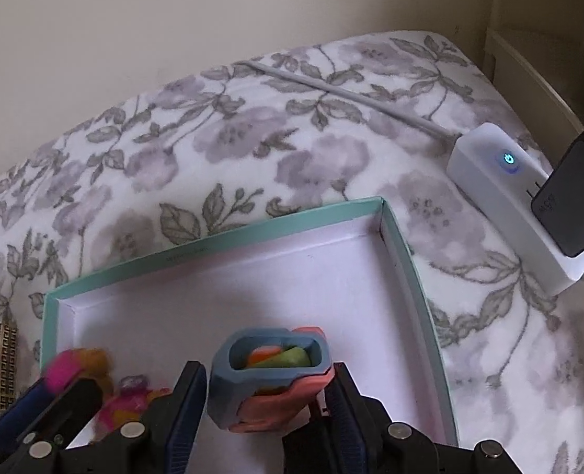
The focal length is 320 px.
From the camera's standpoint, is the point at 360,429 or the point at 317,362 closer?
the point at 360,429

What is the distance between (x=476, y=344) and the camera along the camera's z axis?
0.491ft

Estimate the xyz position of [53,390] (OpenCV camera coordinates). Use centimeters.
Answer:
(-12.1, 7.4, 11.6)

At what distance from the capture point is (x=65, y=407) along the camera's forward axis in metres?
0.097

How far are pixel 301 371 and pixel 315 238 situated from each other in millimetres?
101

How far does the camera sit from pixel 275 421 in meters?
0.104

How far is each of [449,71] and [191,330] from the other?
322 millimetres

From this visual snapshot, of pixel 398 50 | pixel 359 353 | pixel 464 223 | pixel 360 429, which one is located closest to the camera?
pixel 360 429

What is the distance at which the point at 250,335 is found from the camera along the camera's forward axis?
0.099 m

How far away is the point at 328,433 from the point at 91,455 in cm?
8.0

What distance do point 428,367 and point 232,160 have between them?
0.193 meters

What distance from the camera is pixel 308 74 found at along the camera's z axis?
28.0 centimetres

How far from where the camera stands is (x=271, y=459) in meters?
0.135

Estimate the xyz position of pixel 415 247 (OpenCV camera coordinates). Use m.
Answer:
(0.074, 0.004, 0.183)

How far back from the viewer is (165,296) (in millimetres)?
189

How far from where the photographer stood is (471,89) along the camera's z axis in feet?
0.812

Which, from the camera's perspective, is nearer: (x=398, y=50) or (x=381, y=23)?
(x=398, y=50)

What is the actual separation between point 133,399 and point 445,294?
7.16 inches

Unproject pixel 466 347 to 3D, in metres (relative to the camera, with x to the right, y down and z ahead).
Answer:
(0.097, 0.056, 0.150)

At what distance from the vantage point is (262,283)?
18.3 centimetres

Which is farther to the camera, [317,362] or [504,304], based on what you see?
[504,304]

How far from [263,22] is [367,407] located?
36.2 centimetres

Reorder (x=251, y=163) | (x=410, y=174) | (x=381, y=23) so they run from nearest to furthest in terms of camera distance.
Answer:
(x=410, y=174) → (x=251, y=163) → (x=381, y=23)
